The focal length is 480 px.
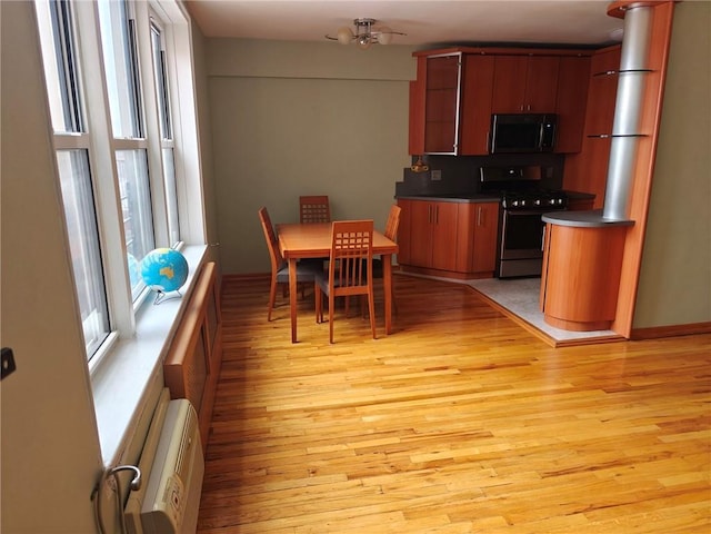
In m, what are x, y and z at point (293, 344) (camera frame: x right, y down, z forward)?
(-0.46, 0.57, 3.54)

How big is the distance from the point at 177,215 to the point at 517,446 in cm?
285

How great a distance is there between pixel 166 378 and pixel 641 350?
3.20 metres

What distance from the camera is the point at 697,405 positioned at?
2.72 meters

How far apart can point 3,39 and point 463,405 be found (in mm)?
2536

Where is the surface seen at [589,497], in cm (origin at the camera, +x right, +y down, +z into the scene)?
(98, 97, 200)

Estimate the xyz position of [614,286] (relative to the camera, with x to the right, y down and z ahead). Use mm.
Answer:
(1936, 145, 3559)

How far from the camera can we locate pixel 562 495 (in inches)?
79.2

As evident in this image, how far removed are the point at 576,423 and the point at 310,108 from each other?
3895 mm

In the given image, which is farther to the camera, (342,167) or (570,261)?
(342,167)

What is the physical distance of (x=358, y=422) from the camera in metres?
2.55

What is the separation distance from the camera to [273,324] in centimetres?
395

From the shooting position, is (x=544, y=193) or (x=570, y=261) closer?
(x=570, y=261)

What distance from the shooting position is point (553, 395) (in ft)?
9.25

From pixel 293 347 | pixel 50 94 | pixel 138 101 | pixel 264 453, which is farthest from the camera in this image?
pixel 293 347

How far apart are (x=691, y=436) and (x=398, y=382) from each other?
155cm

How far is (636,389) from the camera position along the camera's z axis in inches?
114

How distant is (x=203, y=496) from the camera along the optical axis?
2.01 m

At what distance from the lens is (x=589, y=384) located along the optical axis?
2947 millimetres

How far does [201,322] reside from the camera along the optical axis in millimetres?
2398

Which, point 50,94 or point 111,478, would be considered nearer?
point 111,478

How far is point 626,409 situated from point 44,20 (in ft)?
10.3

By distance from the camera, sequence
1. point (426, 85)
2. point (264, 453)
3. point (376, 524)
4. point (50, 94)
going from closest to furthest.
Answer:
point (50, 94) → point (376, 524) → point (264, 453) → point (426, 85)
